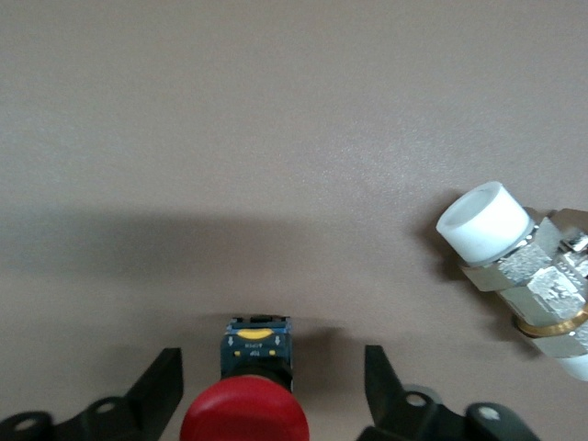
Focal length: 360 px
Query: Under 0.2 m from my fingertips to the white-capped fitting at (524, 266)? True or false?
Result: True
